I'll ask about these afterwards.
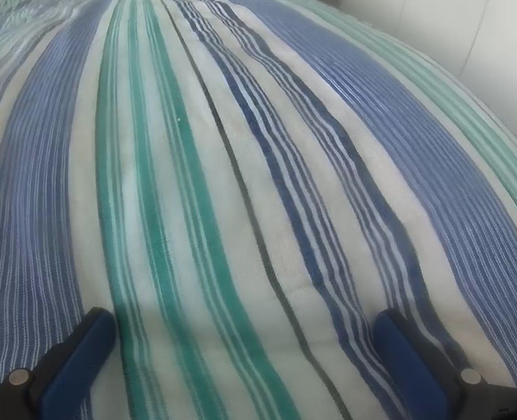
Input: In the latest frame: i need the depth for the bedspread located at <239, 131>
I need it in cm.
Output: Around 14.1 cm
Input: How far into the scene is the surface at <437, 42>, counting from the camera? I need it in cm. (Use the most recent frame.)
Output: Around 79.7 cm
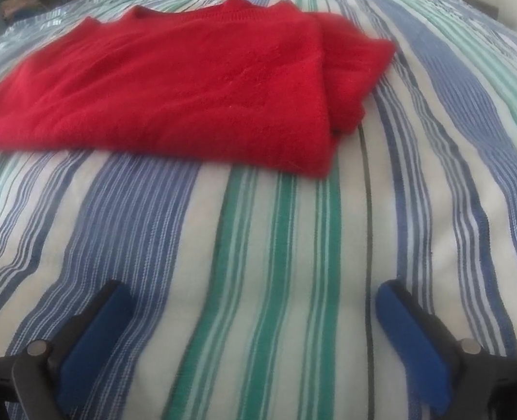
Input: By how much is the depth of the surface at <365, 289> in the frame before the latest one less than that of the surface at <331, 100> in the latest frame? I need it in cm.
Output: 3.6 cm
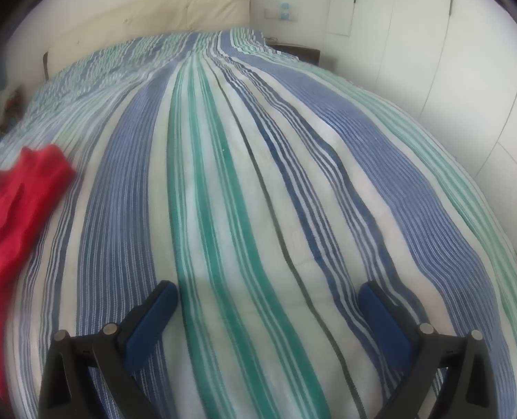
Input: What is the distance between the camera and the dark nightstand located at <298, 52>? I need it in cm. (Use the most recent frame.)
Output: Around 105.2 cm
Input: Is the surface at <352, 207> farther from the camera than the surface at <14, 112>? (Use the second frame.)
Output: No
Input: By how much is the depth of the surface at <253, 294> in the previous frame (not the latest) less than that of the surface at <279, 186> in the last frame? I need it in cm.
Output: 2.9 cm
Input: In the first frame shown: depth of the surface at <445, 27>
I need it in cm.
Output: Around 73.7 cm
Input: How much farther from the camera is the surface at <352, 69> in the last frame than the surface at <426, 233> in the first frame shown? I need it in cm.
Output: 94.9 cm
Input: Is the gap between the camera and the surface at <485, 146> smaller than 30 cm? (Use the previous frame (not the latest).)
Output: Yes
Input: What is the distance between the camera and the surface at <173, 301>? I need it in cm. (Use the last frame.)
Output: Around 8.5 cm
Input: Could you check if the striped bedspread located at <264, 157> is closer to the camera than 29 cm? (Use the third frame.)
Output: Yes
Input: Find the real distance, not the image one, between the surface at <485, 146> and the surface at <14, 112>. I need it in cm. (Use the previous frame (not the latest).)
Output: Around 34.3 cm
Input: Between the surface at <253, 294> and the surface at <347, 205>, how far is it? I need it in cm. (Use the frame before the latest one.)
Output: Around 4.9 cm
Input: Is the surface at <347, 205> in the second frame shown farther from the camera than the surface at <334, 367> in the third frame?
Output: Yes
